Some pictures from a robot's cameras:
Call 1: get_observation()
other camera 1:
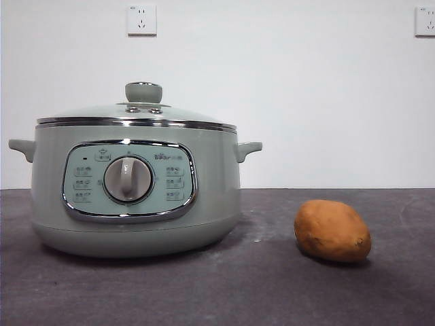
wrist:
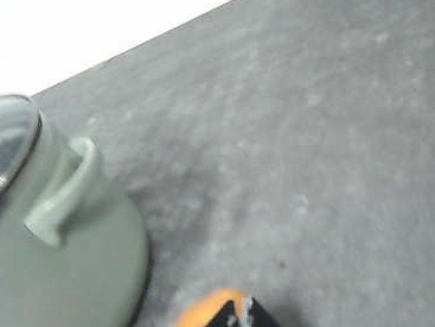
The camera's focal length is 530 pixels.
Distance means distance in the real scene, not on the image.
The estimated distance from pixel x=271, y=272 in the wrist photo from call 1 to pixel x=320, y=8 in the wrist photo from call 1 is 14.5 inches.
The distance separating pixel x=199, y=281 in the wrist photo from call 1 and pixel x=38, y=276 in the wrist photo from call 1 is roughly 4.6 inches.
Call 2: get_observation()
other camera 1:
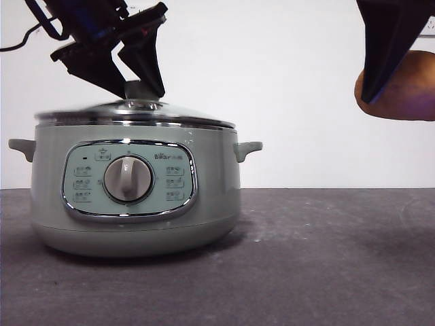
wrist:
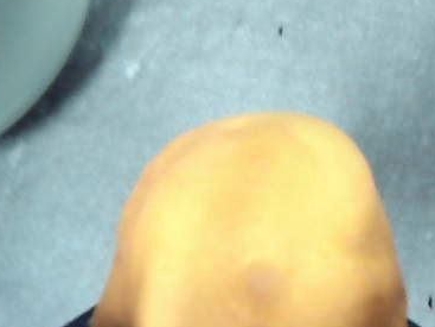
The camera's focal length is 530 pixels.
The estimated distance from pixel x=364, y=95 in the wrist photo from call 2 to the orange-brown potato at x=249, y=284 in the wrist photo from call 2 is 9.2 inches.
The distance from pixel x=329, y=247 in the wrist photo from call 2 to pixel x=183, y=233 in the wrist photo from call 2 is 0.9 inches.
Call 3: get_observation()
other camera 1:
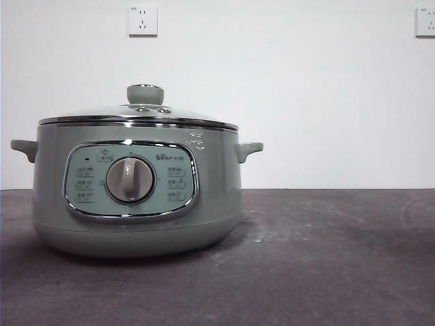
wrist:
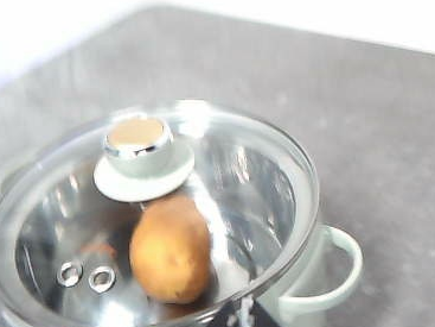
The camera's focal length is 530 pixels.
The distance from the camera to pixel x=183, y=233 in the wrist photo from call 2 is 3.3 inches.
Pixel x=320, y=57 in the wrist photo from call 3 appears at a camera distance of 32.1 inches.
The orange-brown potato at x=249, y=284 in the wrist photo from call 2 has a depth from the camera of 3.1 inches.
